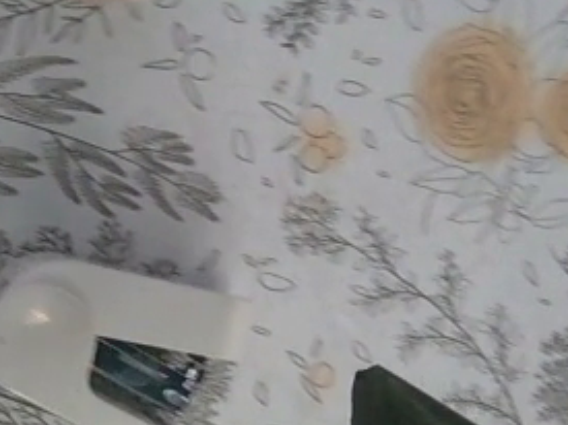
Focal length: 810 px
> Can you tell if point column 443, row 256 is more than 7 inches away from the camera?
yes
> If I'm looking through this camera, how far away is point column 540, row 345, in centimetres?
Approximately 26.7 centimetres.
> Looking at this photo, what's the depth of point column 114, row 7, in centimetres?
Maybe 20.0 centimetres.
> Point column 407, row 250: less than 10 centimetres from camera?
no
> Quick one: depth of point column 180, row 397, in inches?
I'd estimate 7.7 inches.
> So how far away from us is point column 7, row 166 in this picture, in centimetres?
That's 19.1 centimetres.
